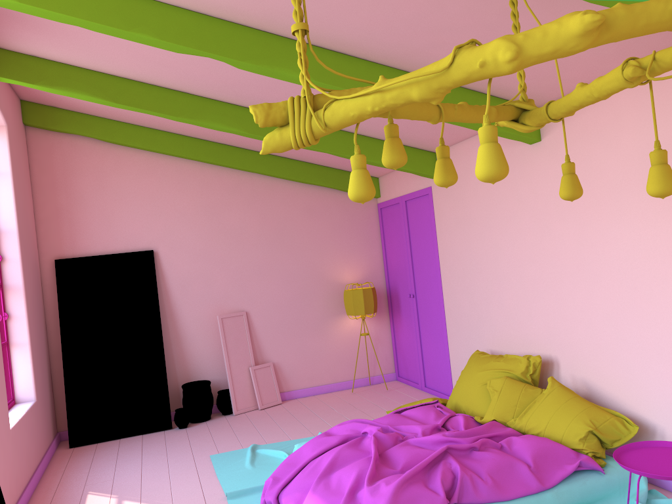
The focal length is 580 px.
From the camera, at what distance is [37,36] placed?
16.2 feet

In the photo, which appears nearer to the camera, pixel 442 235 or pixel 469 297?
pixel 469 297

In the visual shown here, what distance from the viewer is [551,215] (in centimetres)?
491

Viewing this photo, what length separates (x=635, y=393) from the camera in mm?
4238

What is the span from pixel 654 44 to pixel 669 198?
3.20 feet

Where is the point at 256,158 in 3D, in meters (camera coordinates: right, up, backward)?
(-1.06, 1.34, -7.78)

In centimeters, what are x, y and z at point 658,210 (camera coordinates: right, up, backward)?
(216, 32, -389)

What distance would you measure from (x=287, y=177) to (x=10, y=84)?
3382mm

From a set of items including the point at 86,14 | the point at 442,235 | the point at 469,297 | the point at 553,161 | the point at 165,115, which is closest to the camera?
the point at 86,14

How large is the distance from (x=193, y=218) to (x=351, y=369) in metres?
3.01

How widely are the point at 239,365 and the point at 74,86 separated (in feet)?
12.6

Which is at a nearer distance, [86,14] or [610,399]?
[86,14]

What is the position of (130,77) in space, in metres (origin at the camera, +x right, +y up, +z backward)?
(-1.98, 1.75, -5.60)

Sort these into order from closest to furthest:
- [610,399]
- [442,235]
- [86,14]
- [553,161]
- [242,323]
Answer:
[86,14] → [610,399] → [553,161] → [442,235] → [242,323]

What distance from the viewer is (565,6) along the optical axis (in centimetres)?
337

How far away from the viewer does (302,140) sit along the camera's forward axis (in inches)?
85.5

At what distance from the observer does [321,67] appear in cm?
435

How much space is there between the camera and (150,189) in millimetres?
7475

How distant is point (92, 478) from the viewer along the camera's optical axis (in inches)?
220

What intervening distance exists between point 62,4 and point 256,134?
245cm

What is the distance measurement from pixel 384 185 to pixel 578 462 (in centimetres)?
495

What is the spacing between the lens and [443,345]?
701cm

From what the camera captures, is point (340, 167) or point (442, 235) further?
point (340, 167)
